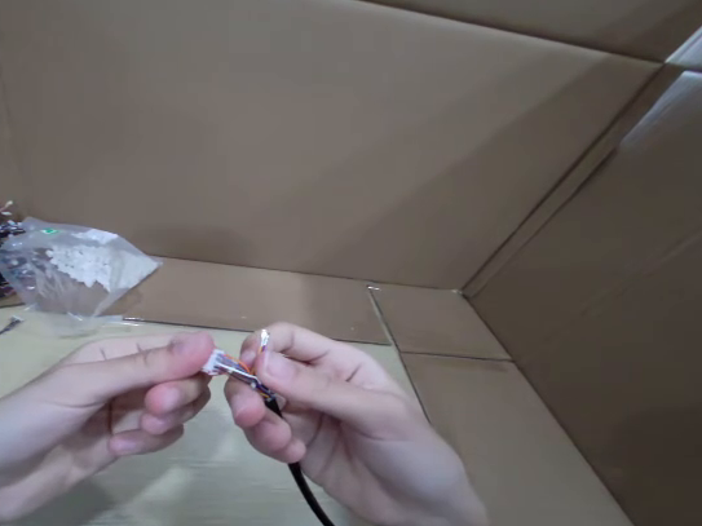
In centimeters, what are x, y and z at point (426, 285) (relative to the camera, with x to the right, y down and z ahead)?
(12.5, 5.5, 78.6)

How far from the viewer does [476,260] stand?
0.756 meters

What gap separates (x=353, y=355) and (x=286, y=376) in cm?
5.1

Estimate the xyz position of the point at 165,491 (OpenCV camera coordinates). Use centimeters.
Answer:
(-15.6, 26.4, 31.8)

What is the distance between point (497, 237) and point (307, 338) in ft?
1.953

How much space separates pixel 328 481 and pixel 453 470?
0.054 meters

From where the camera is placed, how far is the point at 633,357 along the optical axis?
0.528 m

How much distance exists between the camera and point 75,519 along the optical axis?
274 millimetres

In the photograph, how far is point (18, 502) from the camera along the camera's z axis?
0.406ft

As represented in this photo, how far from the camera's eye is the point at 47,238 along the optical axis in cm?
41.2

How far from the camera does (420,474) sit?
164 millimetres

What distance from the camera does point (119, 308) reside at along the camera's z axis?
48.1cm

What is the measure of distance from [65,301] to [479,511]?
1.547 feet

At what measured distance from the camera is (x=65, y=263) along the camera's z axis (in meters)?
0.498

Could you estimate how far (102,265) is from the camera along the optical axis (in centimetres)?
52.1

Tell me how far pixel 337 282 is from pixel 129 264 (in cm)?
33.2

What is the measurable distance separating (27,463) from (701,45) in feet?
2.472

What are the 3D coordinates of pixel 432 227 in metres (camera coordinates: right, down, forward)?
(0.116, -0.070, 0.691)
